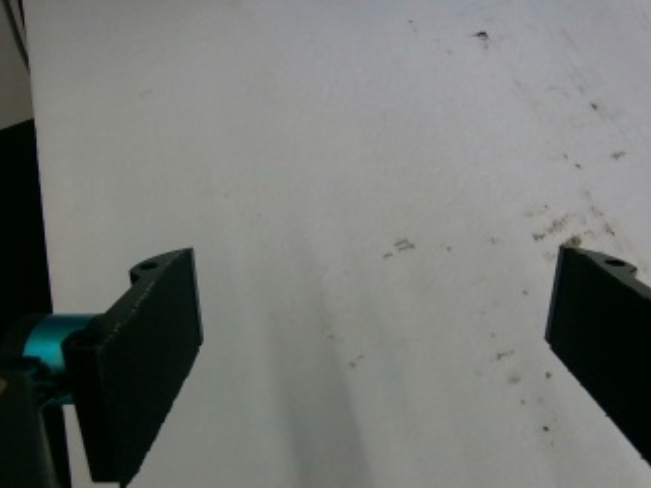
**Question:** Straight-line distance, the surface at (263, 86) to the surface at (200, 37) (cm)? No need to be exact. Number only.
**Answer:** 5

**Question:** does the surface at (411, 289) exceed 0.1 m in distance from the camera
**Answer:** Yes

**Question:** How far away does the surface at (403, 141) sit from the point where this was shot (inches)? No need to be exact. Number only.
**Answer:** 9

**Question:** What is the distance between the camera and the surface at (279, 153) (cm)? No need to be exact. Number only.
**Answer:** 23

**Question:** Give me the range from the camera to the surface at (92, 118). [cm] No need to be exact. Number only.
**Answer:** 24

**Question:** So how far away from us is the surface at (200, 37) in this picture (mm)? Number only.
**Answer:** 261

